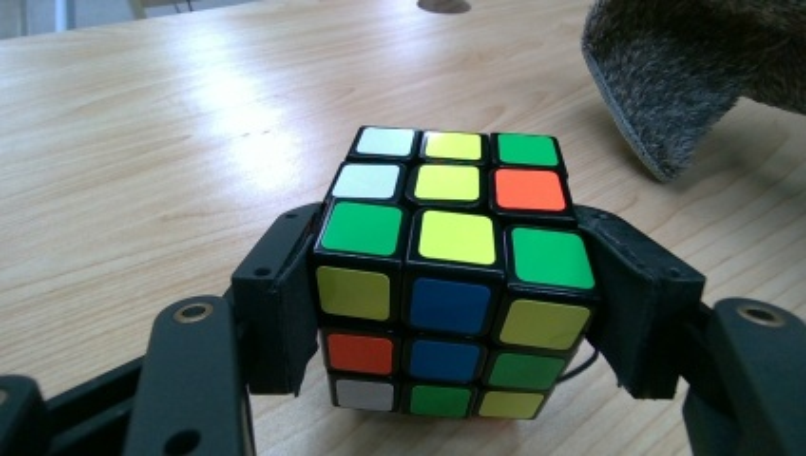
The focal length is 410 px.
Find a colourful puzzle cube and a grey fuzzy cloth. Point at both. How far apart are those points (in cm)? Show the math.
Colourful puzzle cube: pixel (455, 280), depth ≈ 6.9 cm
Grey fuzzy cloth: pixel (681, 54), depth ≈ 20.4 cm
Difference in the image plane ≈ 16.2 cm
Depth difference = 20.4 − 6.9 = 13.5 cm
Total distance = √(difference in the image plane² + depth difference²) = √(16.2² + 13.5²) = 21.1 cm
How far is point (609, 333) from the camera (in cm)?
7.4
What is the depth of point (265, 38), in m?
0.30
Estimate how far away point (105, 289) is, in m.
0.15
